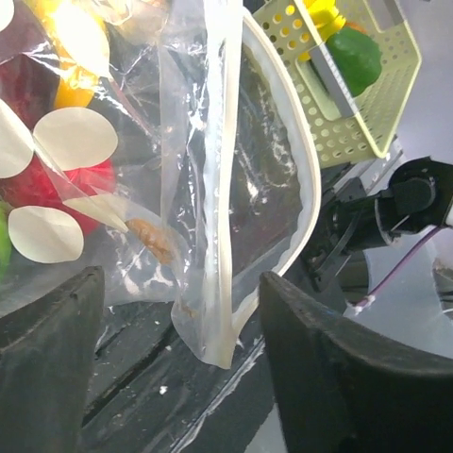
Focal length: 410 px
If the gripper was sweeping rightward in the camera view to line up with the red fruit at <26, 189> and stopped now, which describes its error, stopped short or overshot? overshot
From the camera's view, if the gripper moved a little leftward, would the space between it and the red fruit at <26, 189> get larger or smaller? smaller
